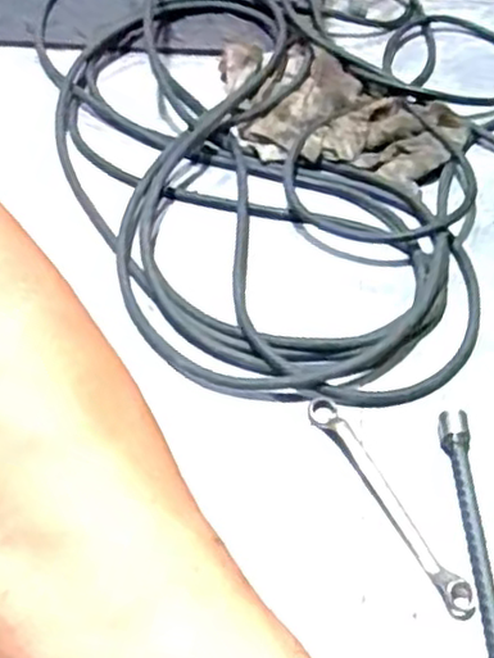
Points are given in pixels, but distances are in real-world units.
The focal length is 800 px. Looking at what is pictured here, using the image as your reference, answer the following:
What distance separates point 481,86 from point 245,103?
27.5cm

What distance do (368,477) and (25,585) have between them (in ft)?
1.174

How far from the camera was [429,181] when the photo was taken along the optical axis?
0.780 m

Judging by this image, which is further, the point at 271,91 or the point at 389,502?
the point at 271,91

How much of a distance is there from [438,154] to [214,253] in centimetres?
24.8

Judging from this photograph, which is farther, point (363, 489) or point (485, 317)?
point (485, 317)

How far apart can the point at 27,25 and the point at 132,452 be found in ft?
2.775

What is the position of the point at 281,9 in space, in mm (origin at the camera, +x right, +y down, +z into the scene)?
(42, -377, 943)

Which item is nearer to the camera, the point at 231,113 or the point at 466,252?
the point at 466,252

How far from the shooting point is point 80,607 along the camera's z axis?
243 mm

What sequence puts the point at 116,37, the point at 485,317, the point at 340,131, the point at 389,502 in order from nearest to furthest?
the point at 389,502 < the point at 485,317 < the point at 340,131 < the point at 116,37

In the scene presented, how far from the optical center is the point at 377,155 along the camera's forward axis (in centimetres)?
79.6

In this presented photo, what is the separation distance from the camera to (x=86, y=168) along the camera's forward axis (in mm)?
821

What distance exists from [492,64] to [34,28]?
543 mm

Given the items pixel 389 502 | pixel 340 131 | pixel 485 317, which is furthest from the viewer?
pixel 340 131

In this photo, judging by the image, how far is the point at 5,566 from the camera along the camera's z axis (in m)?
0.245

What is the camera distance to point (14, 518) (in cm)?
24.5

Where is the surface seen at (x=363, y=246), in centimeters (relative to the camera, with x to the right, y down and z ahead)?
(10.5, -7.4, 71.4)

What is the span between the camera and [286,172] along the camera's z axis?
0.795m

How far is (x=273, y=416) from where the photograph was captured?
616 millimetres

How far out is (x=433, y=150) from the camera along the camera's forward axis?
31.62 inches

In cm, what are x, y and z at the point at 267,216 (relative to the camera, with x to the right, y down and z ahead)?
(2.0, -10.7, 76.0)

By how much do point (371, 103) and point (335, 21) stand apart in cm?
18.7
